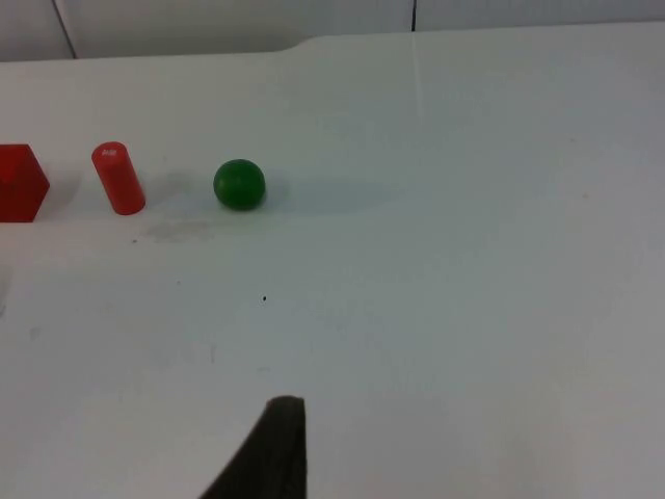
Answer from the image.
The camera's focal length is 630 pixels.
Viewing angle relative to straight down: 42 deg
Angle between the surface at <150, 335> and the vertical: 90 deg
